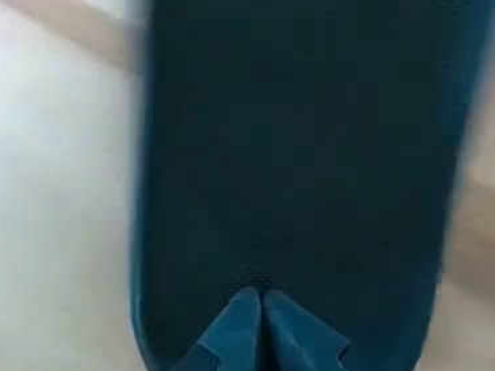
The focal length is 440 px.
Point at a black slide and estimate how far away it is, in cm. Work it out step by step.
Pixel: (311, 89)
Opposite edges: (139, 182), (451, 191)
Size in pixels = sqrt((451 - 139)^2 + (191 - 182)^2) = 312 px
Physical size: about 8.0 cm
Depth = focal length * physical size / size in pixels = 440 * 8.0 / 312 = 11.3 cm
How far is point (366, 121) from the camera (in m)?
0.111
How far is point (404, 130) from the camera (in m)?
0.111
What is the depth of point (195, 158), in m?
0.112
